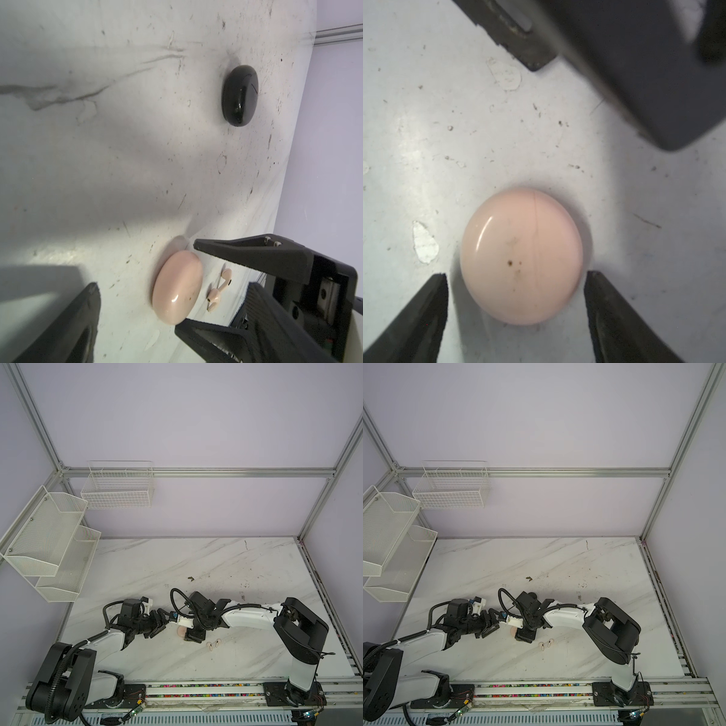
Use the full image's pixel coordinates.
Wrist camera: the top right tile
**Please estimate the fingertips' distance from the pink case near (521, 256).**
Roughly 1.9 centimetres.

